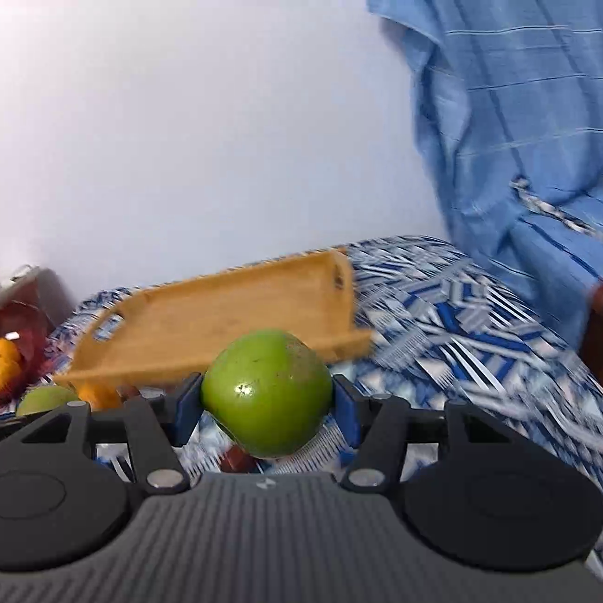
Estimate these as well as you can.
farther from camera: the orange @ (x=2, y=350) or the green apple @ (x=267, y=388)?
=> the orange
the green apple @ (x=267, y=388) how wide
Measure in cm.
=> 4.6 cm
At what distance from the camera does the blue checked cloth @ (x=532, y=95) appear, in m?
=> 0.402 m
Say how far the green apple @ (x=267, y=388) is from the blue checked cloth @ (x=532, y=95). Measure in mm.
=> 680 mm
